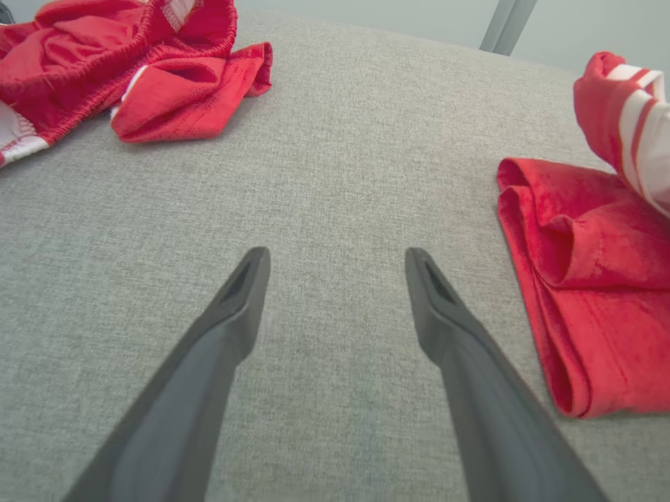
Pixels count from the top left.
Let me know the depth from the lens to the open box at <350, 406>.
Open box not visible

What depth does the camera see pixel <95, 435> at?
Around 11.6 cm

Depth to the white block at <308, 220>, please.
Not visible

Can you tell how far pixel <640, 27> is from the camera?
Around 64.5 cm

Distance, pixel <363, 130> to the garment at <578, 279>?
Around 14.8 cm

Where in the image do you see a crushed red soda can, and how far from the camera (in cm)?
Not in view

